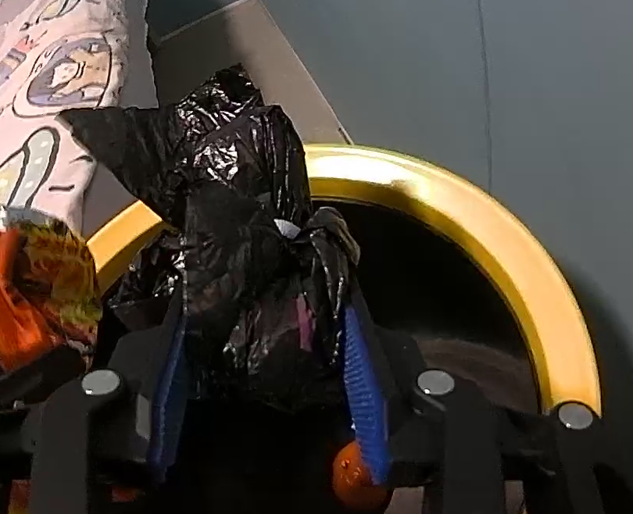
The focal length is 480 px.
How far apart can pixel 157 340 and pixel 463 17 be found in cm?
27.6

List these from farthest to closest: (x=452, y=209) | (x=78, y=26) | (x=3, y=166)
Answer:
(x=78, y=26) > (x=3, y=166) > (x=452, y=209)

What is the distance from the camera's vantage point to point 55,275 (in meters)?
0.177

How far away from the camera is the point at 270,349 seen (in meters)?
0.109

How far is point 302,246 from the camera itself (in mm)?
121

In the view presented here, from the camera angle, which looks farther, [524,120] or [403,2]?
[403,2]

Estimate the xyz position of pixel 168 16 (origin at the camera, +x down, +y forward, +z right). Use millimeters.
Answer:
(-861, 1520, -532)

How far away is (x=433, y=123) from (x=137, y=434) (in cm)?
43.4

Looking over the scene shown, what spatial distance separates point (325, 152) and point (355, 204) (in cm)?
3.0

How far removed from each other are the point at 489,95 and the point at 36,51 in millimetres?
736

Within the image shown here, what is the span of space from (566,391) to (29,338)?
20.1 centimetres

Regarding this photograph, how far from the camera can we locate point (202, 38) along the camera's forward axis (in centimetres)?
147.9

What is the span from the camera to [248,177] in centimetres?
12.9

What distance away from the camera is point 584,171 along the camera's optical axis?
0.752ft

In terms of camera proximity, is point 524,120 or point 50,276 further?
point 524,120

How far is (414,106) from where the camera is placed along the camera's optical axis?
0.482 meters

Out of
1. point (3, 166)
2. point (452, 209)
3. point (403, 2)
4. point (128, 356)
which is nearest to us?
point (128, 356)

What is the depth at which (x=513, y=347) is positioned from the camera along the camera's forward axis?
0.198m

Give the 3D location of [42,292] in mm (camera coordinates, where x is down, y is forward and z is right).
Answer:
(18, 172, -109)

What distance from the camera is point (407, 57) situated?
0.417m

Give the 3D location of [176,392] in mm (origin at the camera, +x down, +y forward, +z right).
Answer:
(26, 85, -26)

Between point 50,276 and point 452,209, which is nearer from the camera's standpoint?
point 50,276

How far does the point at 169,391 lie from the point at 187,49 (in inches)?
63.66
